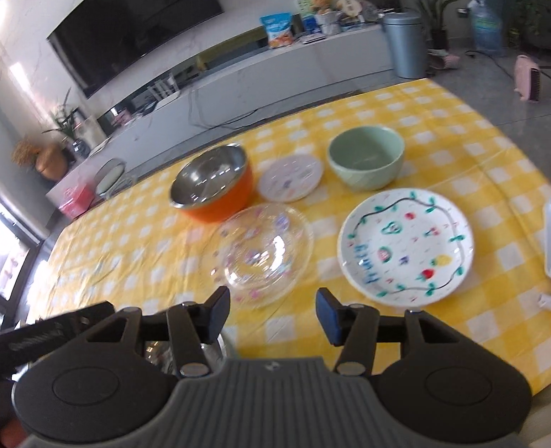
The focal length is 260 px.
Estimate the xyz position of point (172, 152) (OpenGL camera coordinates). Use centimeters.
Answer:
(-69.4, 48.4, -167.5)

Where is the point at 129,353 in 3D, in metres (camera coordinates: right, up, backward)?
(-0.039, -0.034, -0.057)

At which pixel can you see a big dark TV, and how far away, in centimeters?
(135, 32), 122.9 centimeters

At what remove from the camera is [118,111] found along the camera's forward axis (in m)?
1.718

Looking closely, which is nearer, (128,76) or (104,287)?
(104,287)

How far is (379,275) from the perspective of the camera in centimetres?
24.3

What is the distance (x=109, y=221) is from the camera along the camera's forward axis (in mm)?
552

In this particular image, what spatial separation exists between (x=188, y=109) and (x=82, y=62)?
961mm

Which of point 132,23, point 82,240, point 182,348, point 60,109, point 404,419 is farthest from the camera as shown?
point 60,109

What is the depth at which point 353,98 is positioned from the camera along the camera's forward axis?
49.4 cm

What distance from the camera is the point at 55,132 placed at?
1656 mm

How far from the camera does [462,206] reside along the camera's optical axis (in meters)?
0.254

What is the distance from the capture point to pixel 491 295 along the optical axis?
0.185 metres

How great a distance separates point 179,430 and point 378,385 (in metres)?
0.042

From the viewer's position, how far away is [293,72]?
1.434 m

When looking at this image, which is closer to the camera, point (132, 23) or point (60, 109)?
point (132, 23)

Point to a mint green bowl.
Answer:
[365, 160]

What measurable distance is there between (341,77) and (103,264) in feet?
5.288

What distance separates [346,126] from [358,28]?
1390mm
